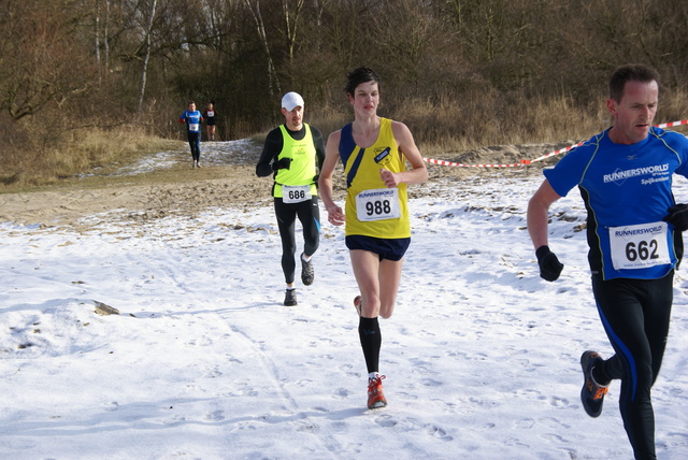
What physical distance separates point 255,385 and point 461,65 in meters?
24.4

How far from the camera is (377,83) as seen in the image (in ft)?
13.8

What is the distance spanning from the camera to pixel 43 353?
532 cm

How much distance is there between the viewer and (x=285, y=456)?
3.29 m

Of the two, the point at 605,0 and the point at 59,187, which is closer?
the point at 59,187

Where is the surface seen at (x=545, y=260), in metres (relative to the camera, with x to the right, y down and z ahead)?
(0.86, 0.13, 2.91)

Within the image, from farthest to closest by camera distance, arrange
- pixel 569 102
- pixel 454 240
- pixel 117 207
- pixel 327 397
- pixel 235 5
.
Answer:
pixel 235 5 → pixel 569 102 → pixel 117 207 → pixel 454 240 → pixel 327 397

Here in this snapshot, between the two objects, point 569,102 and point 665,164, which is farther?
point 569,102

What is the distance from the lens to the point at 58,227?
12.7 metres

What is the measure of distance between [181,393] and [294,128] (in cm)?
310

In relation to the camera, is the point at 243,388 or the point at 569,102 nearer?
the point at 243,388

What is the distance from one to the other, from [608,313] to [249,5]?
126ft

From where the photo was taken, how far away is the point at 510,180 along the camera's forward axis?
534 inches

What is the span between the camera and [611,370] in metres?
3.10

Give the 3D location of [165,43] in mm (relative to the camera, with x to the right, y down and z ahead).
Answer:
(-10659, -11107, 40875)

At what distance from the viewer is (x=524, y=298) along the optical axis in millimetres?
6434

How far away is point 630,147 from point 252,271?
609cm

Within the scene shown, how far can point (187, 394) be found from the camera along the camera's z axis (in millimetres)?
4262

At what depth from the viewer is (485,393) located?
4027 mm

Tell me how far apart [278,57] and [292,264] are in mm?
34114

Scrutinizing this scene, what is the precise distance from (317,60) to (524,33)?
439 inches

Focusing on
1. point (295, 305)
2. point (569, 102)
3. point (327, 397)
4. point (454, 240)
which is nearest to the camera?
point (327, 397)

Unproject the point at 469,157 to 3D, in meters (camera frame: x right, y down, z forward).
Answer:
(3.15, -1.82, 17.25)
